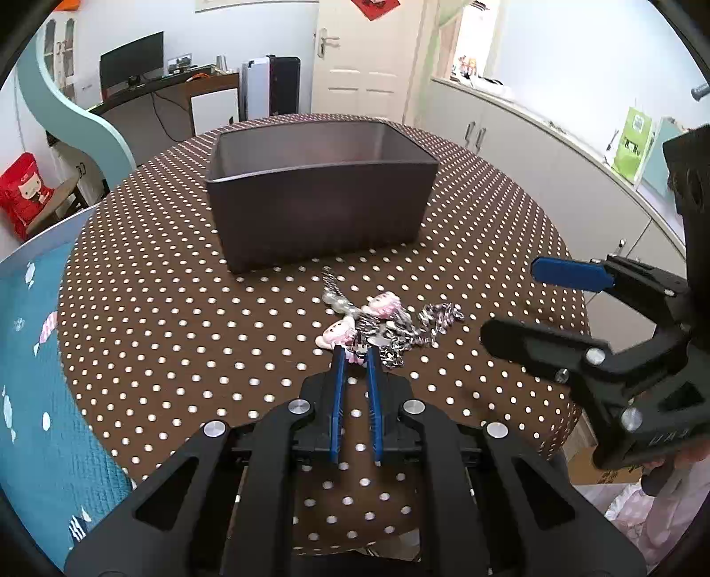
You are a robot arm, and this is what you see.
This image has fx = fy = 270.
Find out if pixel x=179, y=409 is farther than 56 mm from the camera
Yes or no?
Yes

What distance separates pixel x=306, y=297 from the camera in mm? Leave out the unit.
163

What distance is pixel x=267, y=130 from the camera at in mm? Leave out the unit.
185

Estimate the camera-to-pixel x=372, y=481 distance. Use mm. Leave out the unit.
99

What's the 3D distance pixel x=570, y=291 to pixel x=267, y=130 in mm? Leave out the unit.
301

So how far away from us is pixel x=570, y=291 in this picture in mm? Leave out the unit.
196

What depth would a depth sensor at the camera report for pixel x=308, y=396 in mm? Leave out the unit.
88

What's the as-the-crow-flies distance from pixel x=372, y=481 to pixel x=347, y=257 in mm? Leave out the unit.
141

